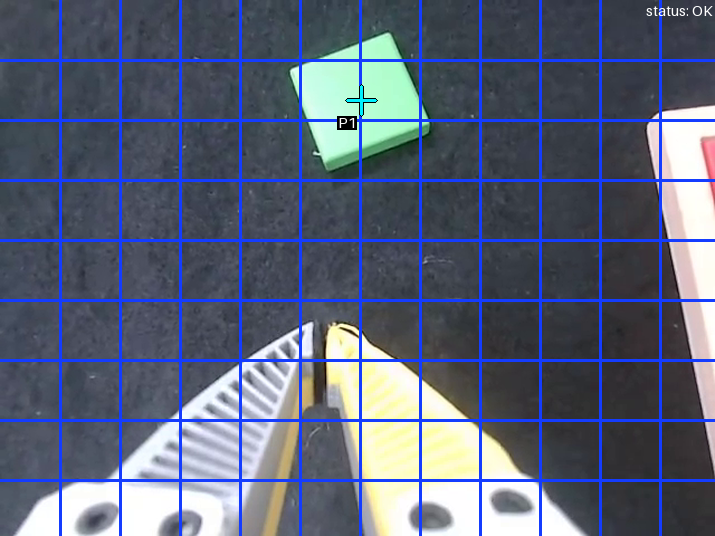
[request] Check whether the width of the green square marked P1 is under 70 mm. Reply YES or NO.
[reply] YES
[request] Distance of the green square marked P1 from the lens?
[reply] approx. 158 mm
